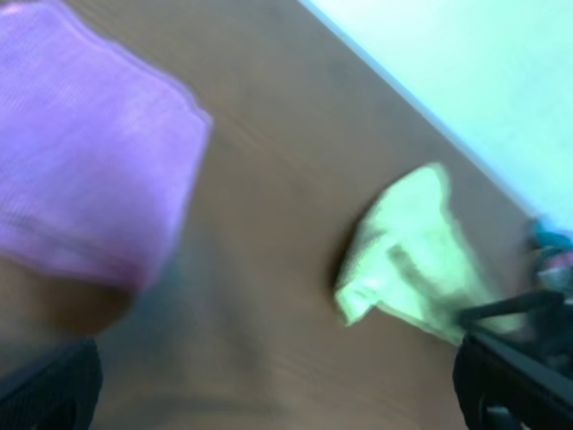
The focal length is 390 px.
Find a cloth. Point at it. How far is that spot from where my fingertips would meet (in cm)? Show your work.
Where the fingertips would meet: pixel (266, 353), depth ≈ 9.5 cm
Cloth: pixel (412, 270), depth ≈ 37.7 cm
Ahead = object depth − fingertip depth = 37.7 − 9.5 = 28.2 cm
Right of the fingertips ≈ 13.9 cm
Down from the fingertips ≈ 1.9 cm
Distance = √(ahead² + right² + down²) = √(28.2² + 13.9² + 1.9²) = 31.5 cm
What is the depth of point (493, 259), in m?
0.550
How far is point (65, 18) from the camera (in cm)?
21.4
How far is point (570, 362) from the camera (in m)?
0.282
